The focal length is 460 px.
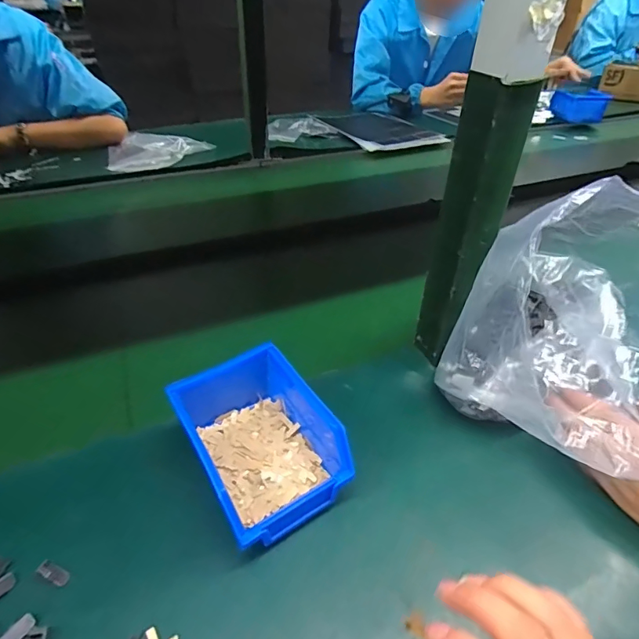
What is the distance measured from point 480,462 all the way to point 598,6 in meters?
1.98

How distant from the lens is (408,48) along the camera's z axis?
1.39m

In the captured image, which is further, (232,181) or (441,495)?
(232,181)

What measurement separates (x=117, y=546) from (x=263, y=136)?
797 mm

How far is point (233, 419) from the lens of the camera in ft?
1.48

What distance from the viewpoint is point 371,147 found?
1.05 m

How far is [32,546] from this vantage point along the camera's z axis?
0.37 meters

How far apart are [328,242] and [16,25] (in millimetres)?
886

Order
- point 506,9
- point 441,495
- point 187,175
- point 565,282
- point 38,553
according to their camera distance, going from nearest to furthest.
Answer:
point 506,9 → point 38,553 → point 441,495 → point 565,282 → point 187,175

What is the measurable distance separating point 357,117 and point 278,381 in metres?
1.03

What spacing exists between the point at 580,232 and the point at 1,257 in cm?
88.4

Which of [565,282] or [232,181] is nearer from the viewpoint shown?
[565,282]

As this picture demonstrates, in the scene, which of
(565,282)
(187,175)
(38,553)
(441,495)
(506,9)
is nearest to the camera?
(506,9)

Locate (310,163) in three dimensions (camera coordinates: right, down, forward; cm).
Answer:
(-2.0, -35.9, 104.3)

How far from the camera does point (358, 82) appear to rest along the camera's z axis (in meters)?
1.34

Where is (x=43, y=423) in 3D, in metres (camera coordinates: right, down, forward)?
(-0.419, 0.157, 0.707)

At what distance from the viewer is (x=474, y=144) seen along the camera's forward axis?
1.219ft

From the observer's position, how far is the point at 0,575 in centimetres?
34.9

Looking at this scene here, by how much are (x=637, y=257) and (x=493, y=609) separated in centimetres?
31.0

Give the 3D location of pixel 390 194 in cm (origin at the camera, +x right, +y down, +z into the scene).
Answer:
(17.7, -31.0, 112.9)

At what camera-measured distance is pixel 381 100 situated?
130.2cm

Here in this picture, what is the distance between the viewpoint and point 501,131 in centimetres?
35.6

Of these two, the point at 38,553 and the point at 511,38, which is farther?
the point at 38,553
